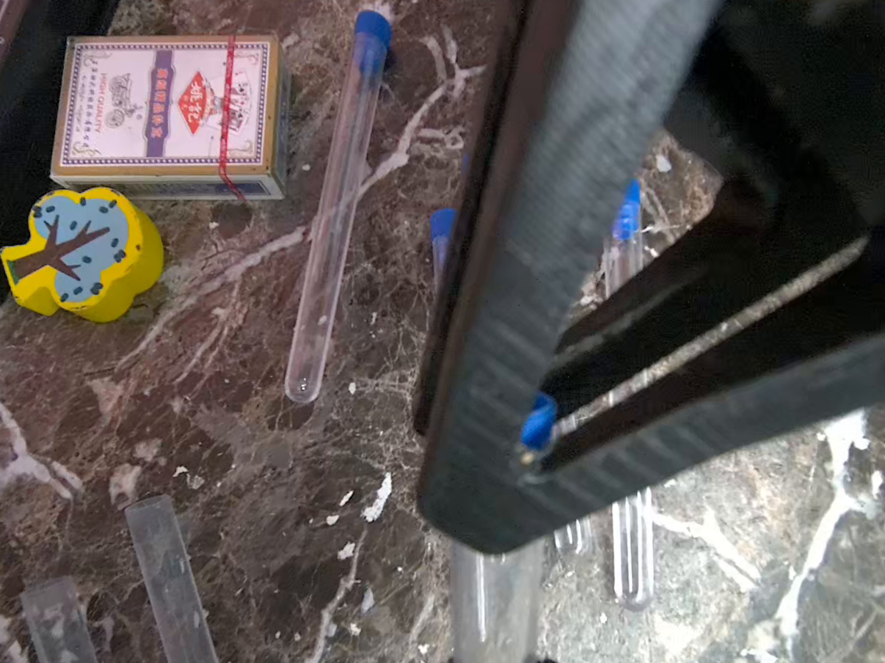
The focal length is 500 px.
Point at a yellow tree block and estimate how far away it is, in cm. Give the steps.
Location: (87, 264)
Endpoints: (29, 309), (133, 205)
Size in the image = sqrt((133 - 29)^2 + (309 - 205)^2) = 147 px
True size ≈ 5.7 cm
Depth = focal length * true size / size in the image = 500 * 5.7 / 147 = 19.4 cm
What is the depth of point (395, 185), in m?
0.218
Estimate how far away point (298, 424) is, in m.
0.202
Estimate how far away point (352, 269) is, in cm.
21.2
